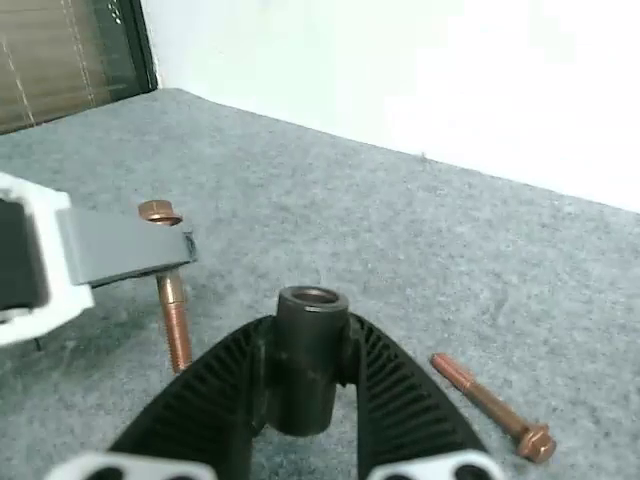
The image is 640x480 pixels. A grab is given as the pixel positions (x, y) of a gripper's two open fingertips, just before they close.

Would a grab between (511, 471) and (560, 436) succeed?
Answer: Yes

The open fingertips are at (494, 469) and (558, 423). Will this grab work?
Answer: Yes

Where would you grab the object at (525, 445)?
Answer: [[465, 431], [529, 398]]

